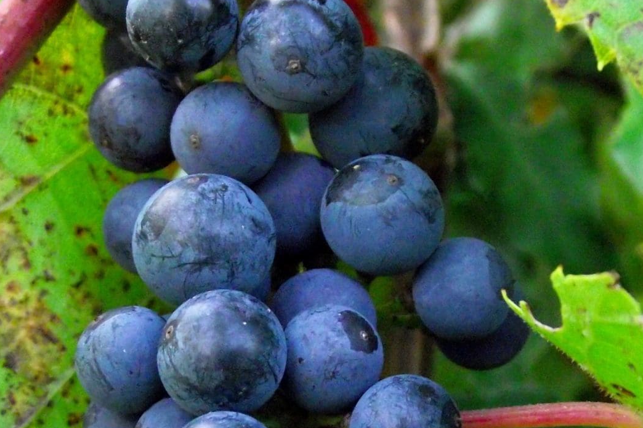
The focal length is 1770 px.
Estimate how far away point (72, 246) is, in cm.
20.4
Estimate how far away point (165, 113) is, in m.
0.188
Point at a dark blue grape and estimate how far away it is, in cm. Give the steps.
Position in the image: (203, 238)
Edge pixels: (131, 245), (274, 232)
Apparent size = √((274 - 131)² + (245 - 232)²) = 144 px
Physical size ≈ 1.4 cm
Distance = focal length × physical size / apparent size = 1770 × 1.4 / 144 = 17.2 cm
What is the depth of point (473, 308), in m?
0.181
